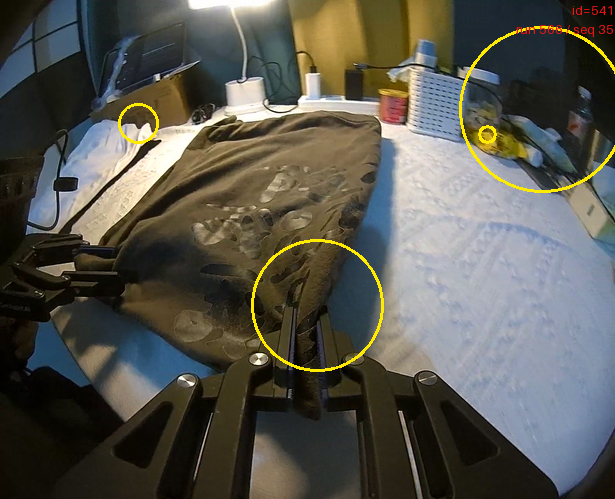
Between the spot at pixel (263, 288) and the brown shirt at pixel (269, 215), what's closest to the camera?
The spot at pixel (263, 288)
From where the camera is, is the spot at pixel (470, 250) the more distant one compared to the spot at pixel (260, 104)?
No
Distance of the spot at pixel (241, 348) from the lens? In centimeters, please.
11.6 cm
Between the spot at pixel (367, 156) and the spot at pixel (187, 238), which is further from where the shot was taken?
The spot at pixel (367, 156)
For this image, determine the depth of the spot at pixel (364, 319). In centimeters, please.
13.8 cm
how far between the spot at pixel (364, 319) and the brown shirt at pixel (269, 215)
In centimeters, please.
10.2 cm
